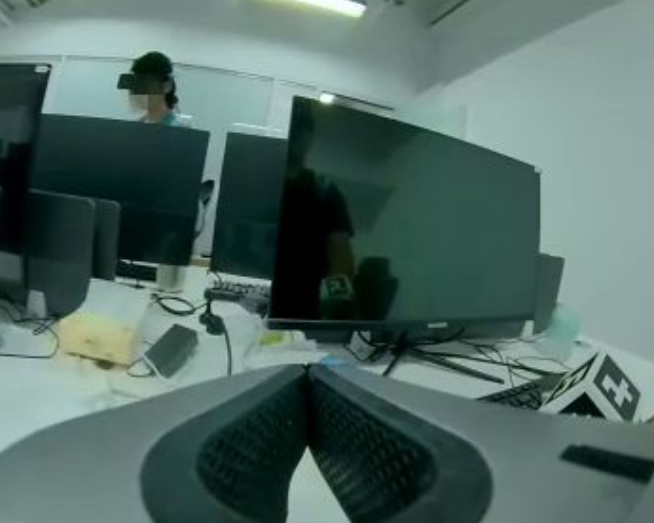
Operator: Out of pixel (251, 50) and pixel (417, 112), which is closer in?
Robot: Pixel (251, 50).
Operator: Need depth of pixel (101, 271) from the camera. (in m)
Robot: 0.51 m.
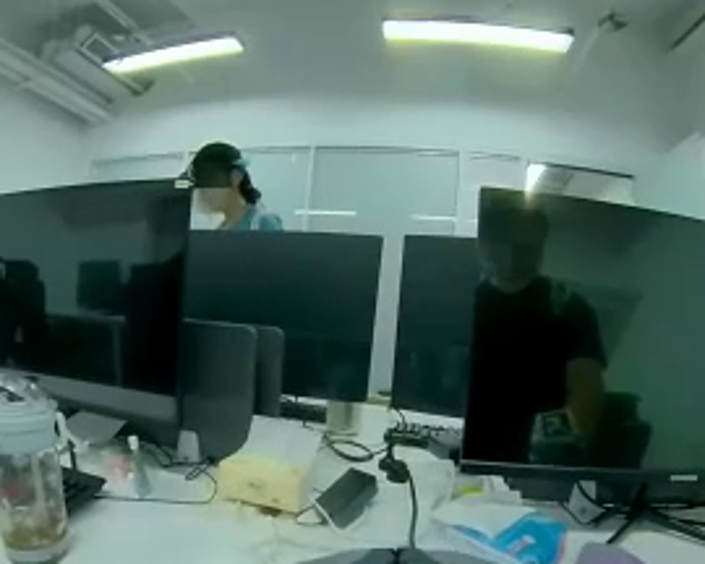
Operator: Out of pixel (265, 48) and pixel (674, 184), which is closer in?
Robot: Pixel (674, 184).
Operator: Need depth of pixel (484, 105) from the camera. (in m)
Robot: 3.23 m.
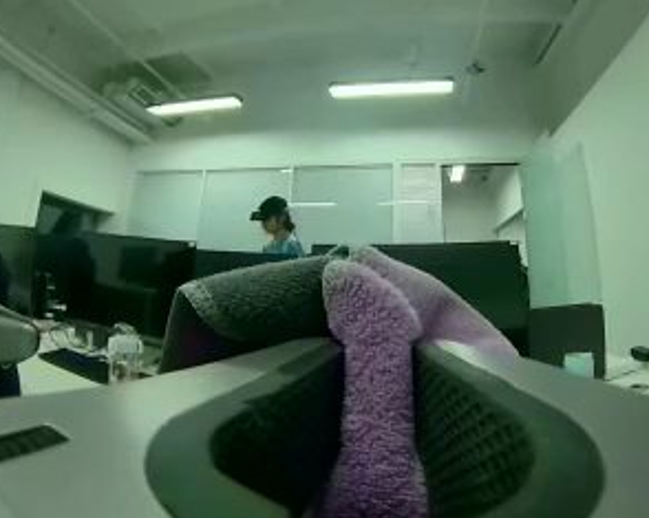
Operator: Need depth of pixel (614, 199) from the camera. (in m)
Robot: 1.91 m.
